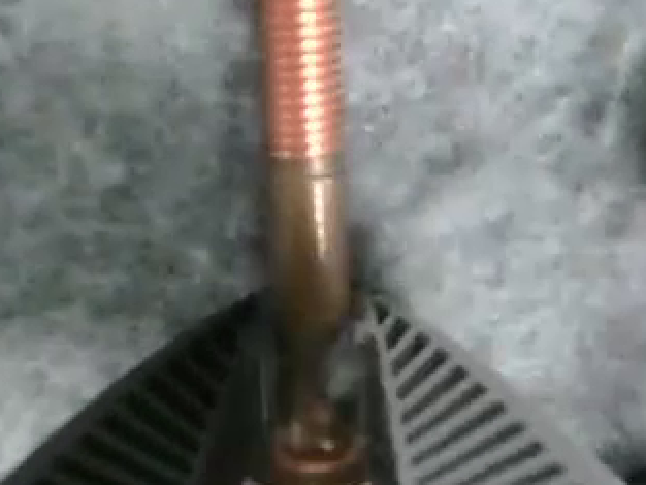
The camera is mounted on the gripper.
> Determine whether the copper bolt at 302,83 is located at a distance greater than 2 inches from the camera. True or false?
true
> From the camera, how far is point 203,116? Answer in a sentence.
The range from the camera to point 203,116 is 4.2 inches.
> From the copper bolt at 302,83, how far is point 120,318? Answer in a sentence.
From the copper bolt at 302,83 to point 120,318 it is 1.5 inches.
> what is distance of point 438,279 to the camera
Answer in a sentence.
The distance between the camera and point 438,279 comes out to 4.5 inches.
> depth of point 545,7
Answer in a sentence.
Seen from the camera, point 545,7 lies at a depth of 4.0 inches.
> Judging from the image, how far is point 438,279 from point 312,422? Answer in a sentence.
Between point 438,279 and point 312,422, the distance is 1.0 inches.
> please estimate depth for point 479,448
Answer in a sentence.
The depth of point 479,448 is 3.8 inches.
